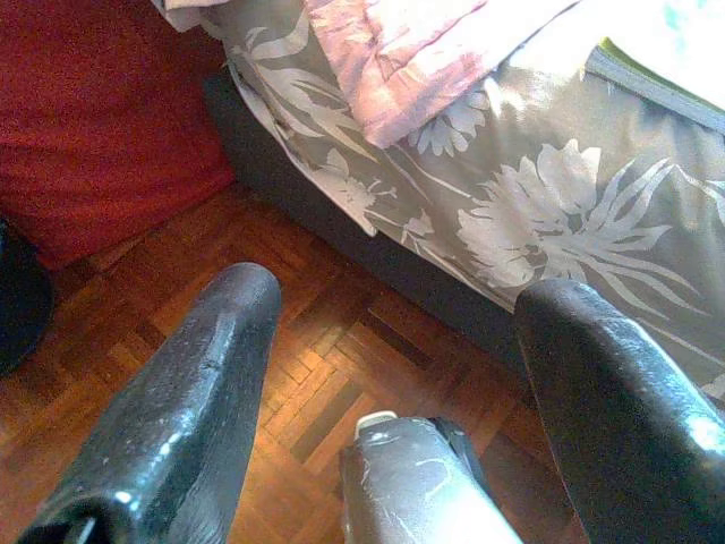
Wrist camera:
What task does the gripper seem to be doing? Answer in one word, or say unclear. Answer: Unclear
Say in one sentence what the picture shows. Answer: A gripper with dark, shiny fingers is held above a wooden floor beside what looks like a bed with floral fabric.
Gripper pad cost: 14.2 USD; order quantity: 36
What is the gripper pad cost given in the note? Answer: 14.2 USD
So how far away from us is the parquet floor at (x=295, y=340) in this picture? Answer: Roughly 0.682 m.
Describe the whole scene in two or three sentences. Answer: The view looks down past two dark gripper fingers and a scratched silver-grey part towards a brown wooden floor. On the right is what looks like a bed covered in grey fabric with pale flowers, with a pink cloth lying on it. A large red surface fills the upper left, and a dark object sits at the left edge.
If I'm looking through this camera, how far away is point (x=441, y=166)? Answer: Roughly 0.400 m.
